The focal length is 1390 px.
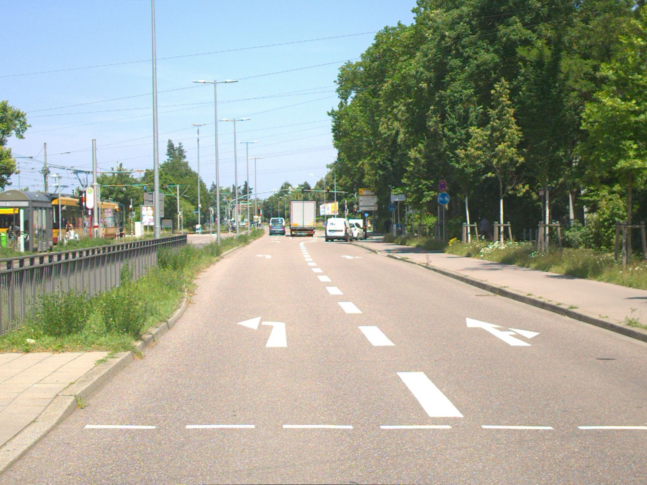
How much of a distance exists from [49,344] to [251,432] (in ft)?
18.5

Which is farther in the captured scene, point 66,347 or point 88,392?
point 66,347

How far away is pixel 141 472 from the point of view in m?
8.27

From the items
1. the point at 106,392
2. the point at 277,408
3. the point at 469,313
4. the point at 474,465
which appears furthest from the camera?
the point at 469,313

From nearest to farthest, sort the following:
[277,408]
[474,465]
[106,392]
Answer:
[474,465]
[277,408]
[106,392]

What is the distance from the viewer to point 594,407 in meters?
11.2

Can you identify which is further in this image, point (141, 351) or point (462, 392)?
point (141, 351)

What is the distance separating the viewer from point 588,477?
27.0 feet

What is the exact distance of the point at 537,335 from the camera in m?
18.2

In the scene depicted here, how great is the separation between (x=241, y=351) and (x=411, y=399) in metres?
4.58

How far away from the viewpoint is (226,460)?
863 cm

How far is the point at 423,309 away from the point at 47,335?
372 inches

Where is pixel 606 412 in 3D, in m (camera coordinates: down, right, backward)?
(1.32, 2.21, -10.87)

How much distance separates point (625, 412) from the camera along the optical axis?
1088 centimetres

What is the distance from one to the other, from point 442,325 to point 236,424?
32.9ft

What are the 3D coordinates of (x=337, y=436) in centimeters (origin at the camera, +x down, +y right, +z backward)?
(133, 10, -958)

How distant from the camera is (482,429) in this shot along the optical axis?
10.0 meters

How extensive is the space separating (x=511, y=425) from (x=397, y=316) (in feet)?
36.9

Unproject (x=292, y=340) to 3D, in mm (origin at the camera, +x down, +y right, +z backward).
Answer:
(1213, -384, -17235)

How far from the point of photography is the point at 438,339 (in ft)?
57.9

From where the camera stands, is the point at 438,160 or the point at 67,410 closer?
the point at 67,410

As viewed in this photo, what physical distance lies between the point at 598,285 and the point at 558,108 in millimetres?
13060

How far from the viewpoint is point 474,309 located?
23.8m
